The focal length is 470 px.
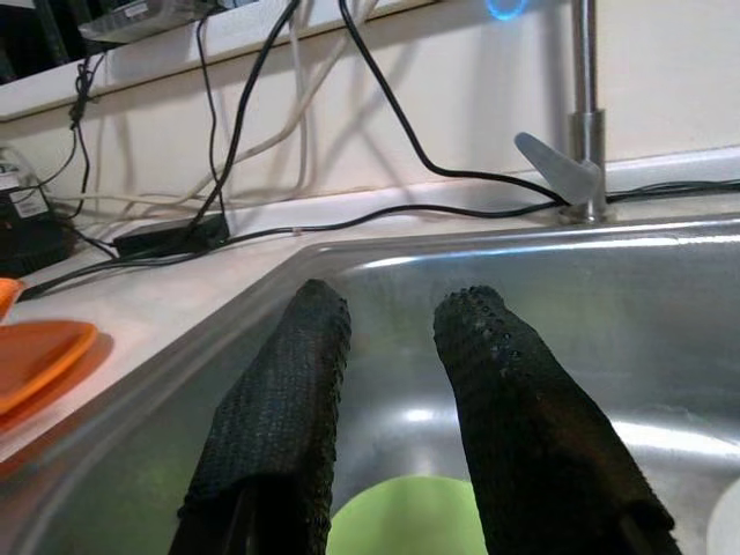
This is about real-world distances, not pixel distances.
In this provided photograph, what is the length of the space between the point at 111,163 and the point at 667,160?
0.647 meters

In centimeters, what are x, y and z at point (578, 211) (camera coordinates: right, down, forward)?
(16.5, -4.8, 36.8)

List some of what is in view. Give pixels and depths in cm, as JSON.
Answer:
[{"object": "green plate", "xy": [405, 516], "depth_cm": 34.1}]

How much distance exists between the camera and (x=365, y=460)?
40.0cm

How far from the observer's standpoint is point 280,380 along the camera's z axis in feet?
0.219

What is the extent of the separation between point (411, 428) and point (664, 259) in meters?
0.246

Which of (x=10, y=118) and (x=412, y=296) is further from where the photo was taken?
(x=10, y=118)

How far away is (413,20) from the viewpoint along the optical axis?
421 millimetres

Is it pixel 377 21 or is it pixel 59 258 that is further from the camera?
pixel 59 258

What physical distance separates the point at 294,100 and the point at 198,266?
0.667 ft

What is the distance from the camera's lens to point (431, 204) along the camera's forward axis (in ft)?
1.549

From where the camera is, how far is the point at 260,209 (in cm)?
55.8

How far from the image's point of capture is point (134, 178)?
0.616 meters

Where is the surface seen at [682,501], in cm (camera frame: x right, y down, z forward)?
(22.1, 16.3, 32.7)

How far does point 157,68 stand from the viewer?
51.1 centimetres

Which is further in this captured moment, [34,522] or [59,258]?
[59,258]

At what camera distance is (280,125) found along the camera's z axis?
0.509 meters

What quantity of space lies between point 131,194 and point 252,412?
2.157 ft
